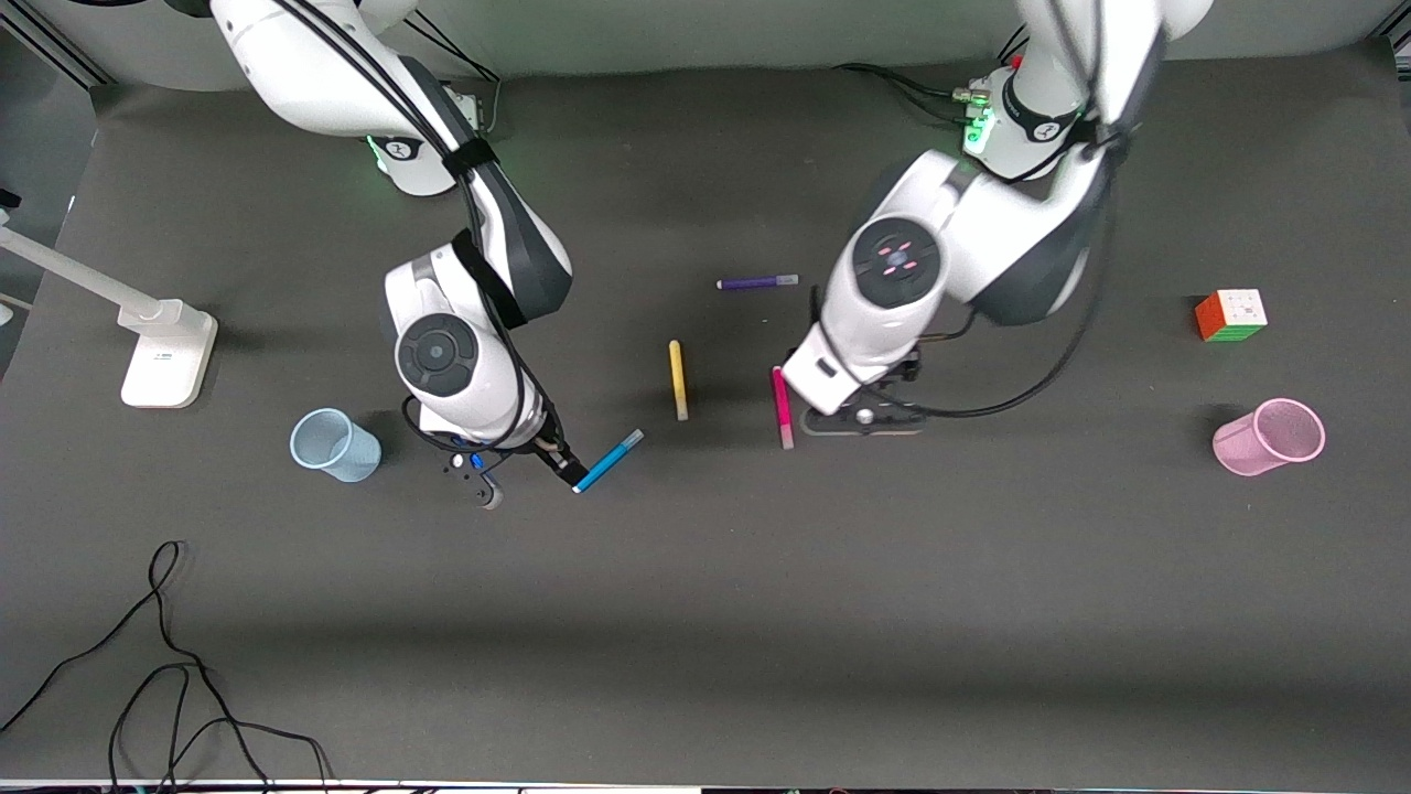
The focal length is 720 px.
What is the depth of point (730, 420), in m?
1.10
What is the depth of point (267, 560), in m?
1.05
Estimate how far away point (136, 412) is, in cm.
114.1
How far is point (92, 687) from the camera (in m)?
1.00
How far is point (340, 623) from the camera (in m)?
1.01
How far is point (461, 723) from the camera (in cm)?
96.7
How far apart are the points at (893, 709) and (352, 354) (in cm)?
97.9
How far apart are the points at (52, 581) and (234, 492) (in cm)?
28.5
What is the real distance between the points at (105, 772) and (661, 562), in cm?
78.5
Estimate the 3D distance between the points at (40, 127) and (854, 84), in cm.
278.1
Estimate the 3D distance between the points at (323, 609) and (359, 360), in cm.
38.9
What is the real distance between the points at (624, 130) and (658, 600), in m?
0.81
